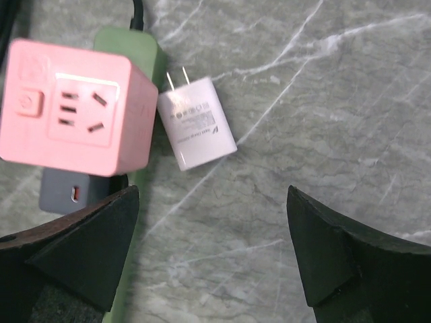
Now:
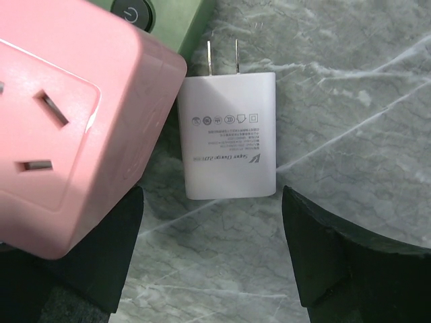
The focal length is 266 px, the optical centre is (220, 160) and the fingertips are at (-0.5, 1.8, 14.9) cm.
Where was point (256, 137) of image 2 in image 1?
[211, 116]
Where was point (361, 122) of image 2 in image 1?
[279, 95]
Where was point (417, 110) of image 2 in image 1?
[310, 76]
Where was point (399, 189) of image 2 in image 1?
[324, 130]
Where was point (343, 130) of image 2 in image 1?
[271, 103]
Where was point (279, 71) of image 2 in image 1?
[216, 80]
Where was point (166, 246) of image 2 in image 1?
[180, 225]
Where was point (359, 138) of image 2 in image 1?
[283, 105]
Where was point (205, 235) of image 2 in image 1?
[206, 207]
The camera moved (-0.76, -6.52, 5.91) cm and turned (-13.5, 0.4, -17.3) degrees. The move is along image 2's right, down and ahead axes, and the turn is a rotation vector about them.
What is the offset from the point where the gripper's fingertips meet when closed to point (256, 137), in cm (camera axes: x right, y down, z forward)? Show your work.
Same point in image 1: (211, 116)
Lens distortion: small
With the camera's turn undone = (211, 116) rotated by (13.5, -0.4, 17.3) degrees = (233, 48)
Parallax in y = 48 − 137 = -89 px
Pixels from centre = 48 − 160 = -112 px
Depth = (focal length × move down − pixels from centre × move ahead) / parallax = (266 × (-6.52) − (-112) × 5.91) / (-89) = (-1734.32 − (-661.92)) / (-89) = -1072.4 / (-89) = 12.0 cm
Right of the camera = (x − centre x) × depth / focal length = (256 − 220) × 12.0 / 266 = 1.6 cm
Down from the camera = (y − centre y) × depth / focal length = (137 − 160) × 12.0 / 266 = -1.0 cm
Offset = (right, down, depth) − fingertips = (1.6, -1.0, 12.0) − (-0.5, 1.8, 14.9) = (2.1, -2.8, -2.9) cm
Between the fingers? no
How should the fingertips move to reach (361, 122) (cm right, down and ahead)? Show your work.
Same point in image 1: (279, 95)
Lens distortion: small
With the camera's turn undone = (279, 95) rotated by (13.5, -0.4, 17.3) degrees = (310, 47)
Parallax in y = 47 − 122 = -75 px
Pixels from centre = 47 − 160 = -113 px
Depth = (focal length × move down − pixels from centre × move ahead) / parallax = (266 × (-6.52) − (-113) × 5.91) / (-75) = (-1734.32 − (-667.83)) / (-75) = -1066.49 / (-75) = 14.2 cm
Right of the camera = (x − centre x) × depth / focal length = (361 − 220) × 14.2 / 266 = 7.5 cm
Down from the camera = (y − centre y) × depth / focal length = (122 − 160) × 14.2 / 266 = -2.0 cm
Offset = (right, down, depth) − fingertips = (7.5, -2.0, 14.2) − (-0.5, 1.8, 14.9) = (8.0, -3.8, -0.7) cm
Between the fingers? no
